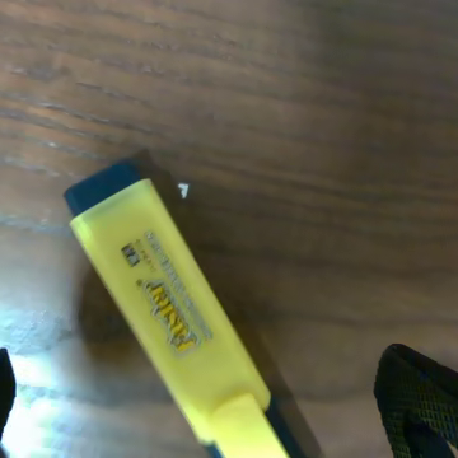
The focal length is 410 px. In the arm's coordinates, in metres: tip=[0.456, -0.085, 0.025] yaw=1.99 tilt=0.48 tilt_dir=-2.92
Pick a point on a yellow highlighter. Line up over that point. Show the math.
Yellow highlighter: pixel (155, 293)
Where the gripper would land: (181, 354)
Error right in the picture ~ -0.007 m
Error up in the picture ~ 0.017 m
Picture right, in the arm's axes = (cos(yaw), sin(yaw)) = (cos(1.99), sin(1.99)) = (-0.407, 0.913)
Picture up, in the arm's axes = (-sin(yaw), cos(yaw)) = (-0.913, -0.407)
Move = error right * picture right + error up * picture up = -0.007 * (-0.407, 0.913) + 0.017 * (-0.913, -0.407) = (-0.013, -0.013) m
New position = tip + move = (0.456, -0.085) + (-0.013, -0.013) = (0.443, -0.098) m
Length of the move = sqrt((-0.013)**2 + (-0.013)**2) = 0.018 m
Lined up before the move (within 0.02 m)? 0.018 < 0.02, so yes
